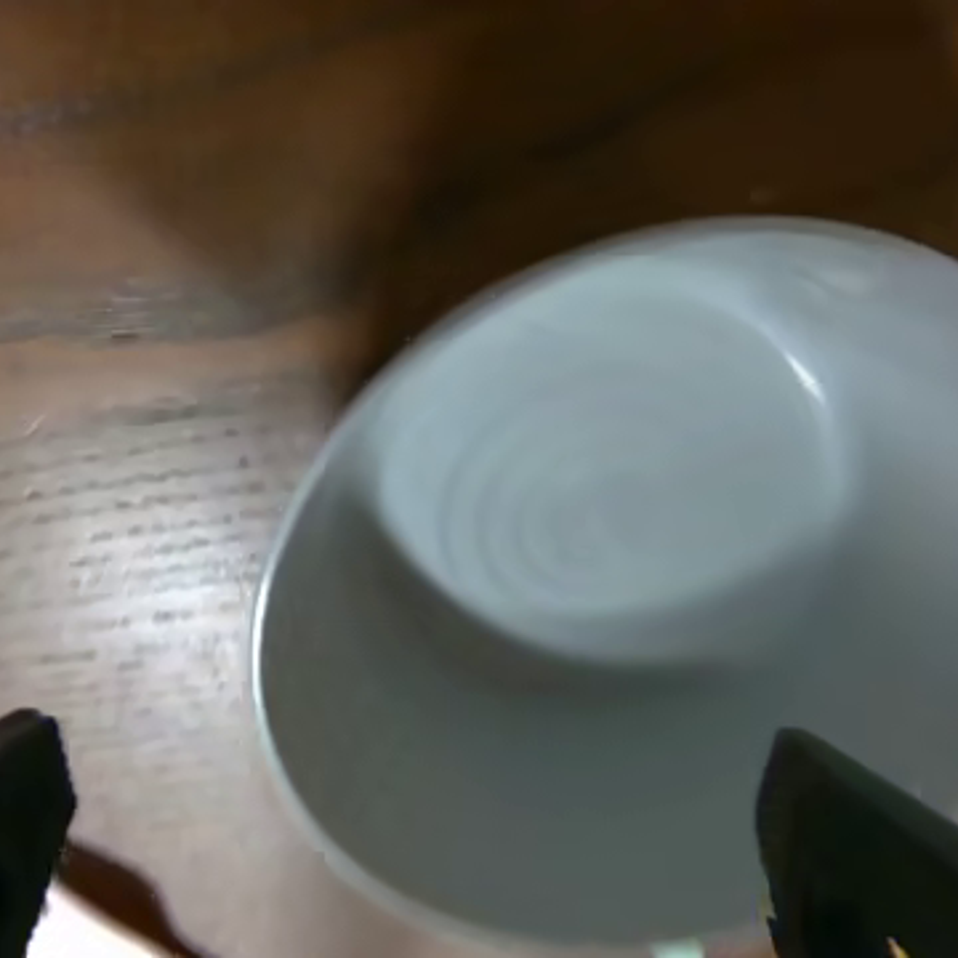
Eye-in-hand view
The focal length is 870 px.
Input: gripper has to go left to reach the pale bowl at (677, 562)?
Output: No.
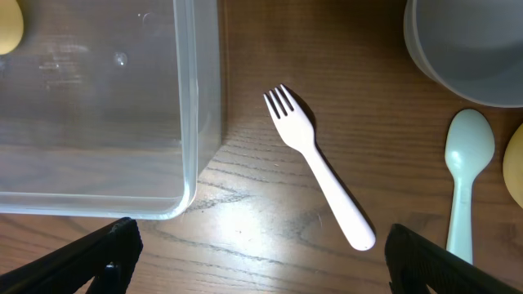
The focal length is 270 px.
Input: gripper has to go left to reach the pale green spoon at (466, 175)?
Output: No.
